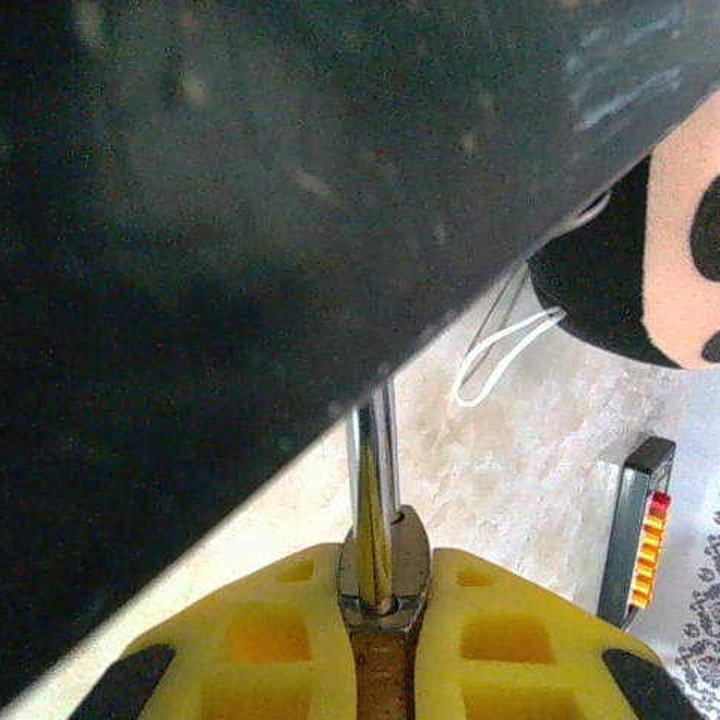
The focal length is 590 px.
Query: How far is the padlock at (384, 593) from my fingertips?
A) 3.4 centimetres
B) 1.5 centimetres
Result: B)
